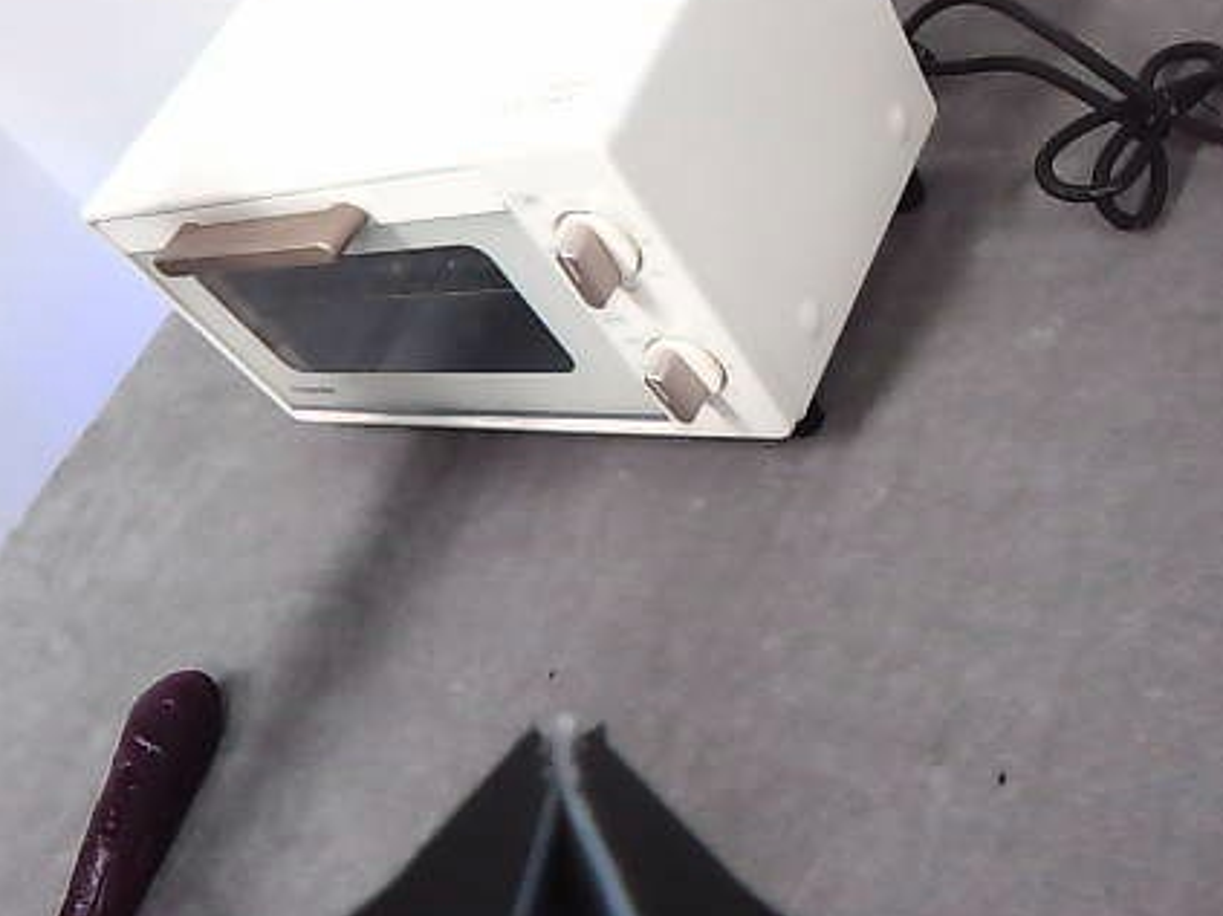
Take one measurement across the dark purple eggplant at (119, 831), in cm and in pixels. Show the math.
True size: about 4.1 cm
Opposite edges: (91, 818), (167, 854)
Size in the image = sqrt((167 - 91)^2 + (854 - 818)^2) = 84 px
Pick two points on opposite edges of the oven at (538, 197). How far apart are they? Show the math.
True size: about 40.9 cm
Opposite edges: (185, 320), (915, 67)
Size in the image = sqrt((915 - 185)^2 + (320 - 67)^2) = 773 px
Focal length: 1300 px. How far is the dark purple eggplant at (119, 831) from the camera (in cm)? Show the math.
Distance = focal length * true size / size in the image = 1300 * 4.1 / 84 = 63.5 cm
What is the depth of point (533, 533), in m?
0.666
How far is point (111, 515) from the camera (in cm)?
89.9
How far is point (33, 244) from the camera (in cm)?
153.8
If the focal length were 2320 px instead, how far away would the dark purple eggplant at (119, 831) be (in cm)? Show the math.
Distance = focal length * true size / size in the image = 2320 * 4.1 / 84 = 113.2 cm
